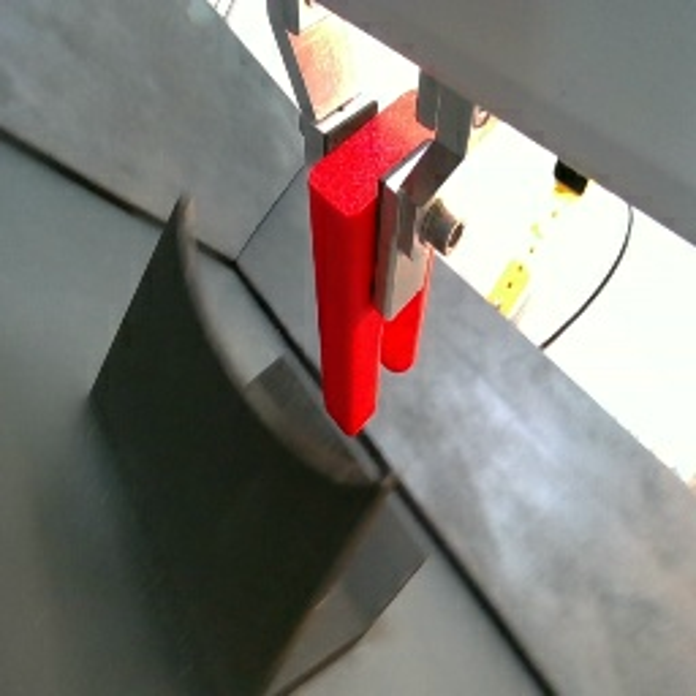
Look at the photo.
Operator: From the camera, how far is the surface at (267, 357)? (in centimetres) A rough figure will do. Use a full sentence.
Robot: The range from the camera to the surface at (267, 357) is 36 centimetres.
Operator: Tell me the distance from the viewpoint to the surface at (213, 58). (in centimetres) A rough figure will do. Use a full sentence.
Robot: The distance between the lens and the surface at (213, 58) is 45 centimetres.
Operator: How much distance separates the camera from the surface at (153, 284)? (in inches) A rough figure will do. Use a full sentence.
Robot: Looking through the camera, the surface at (153, 284) is about 7 inches away.
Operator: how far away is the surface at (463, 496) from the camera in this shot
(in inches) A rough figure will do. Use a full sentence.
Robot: Seen from the camera, the surface at (463, 496) lies at a depth of 13 inches.
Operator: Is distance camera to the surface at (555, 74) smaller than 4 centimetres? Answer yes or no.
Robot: no
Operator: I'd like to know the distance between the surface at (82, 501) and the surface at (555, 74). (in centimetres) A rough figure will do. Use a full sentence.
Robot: The direct distance between the surface at (82, 501) and the surface at (555, 74) works out to 16 centimetres.
